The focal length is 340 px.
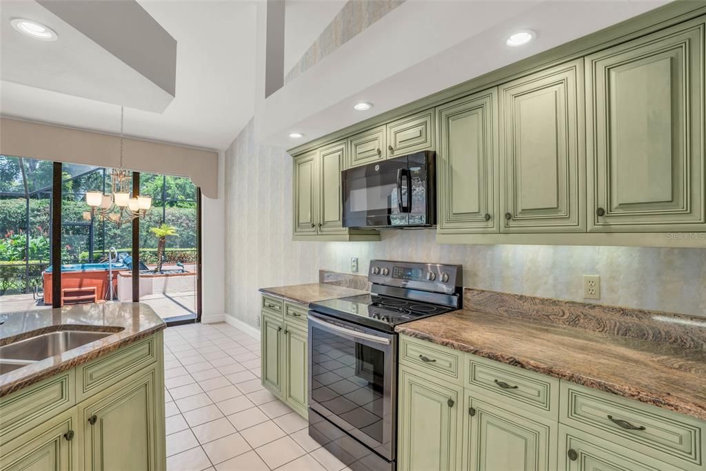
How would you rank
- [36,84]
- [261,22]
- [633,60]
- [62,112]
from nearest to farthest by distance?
[633,60], [36,84], [261,22], [62,112]

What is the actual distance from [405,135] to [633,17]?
46.6 inches

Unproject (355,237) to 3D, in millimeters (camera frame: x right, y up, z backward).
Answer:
(19, -14, -2693)

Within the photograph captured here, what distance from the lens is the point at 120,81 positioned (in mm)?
1697

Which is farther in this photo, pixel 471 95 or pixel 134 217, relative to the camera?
pixel 134 217

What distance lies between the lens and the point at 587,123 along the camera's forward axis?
1441 mm

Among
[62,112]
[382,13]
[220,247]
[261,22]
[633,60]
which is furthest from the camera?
[220,247]

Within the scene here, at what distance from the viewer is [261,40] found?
2979 millimetres

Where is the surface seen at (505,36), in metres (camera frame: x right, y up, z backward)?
(0.65, 0.84, -1.42)

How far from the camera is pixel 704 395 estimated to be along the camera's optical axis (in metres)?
1.01

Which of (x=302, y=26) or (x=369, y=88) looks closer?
(x=369, y=88)

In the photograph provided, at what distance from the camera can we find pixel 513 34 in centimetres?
141

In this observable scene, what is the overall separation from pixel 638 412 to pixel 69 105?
5.20 meters

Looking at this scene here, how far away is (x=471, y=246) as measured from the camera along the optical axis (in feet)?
7.06

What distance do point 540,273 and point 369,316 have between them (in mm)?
984

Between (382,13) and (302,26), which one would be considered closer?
(382,13)

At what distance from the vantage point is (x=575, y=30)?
53.6 inches

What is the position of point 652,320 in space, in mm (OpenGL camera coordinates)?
(1330, -378, -1490)

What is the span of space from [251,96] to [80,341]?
128 inches

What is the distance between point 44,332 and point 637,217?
274cm

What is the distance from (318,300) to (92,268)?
3.92 meters

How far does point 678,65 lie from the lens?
1.23 m

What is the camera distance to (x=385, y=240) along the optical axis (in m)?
2.75
